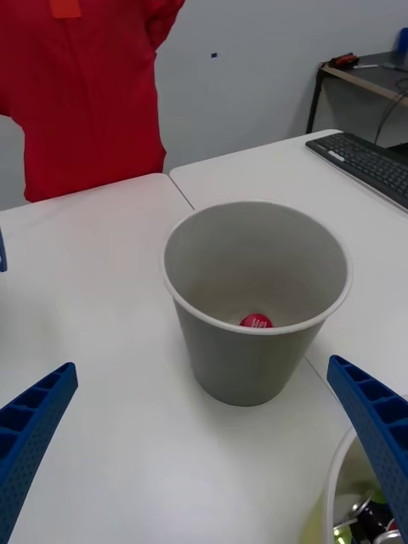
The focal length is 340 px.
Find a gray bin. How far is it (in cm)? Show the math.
Location: (254, 366)
Endpoints: (166, 241), (311, 341)
Size in the image = sqrt((311 - 166)**2 + (341 - 241)**2) = 176 px
True size ~ 19.3 cm
Distance from the camera = focal length * true size / size in the image = 340 * 19.3 / 176 = 37.3 cm
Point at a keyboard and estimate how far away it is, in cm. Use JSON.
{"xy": [365, 166], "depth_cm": 89.5}
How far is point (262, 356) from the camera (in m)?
0.339
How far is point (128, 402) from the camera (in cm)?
48.1
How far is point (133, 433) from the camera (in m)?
0.451
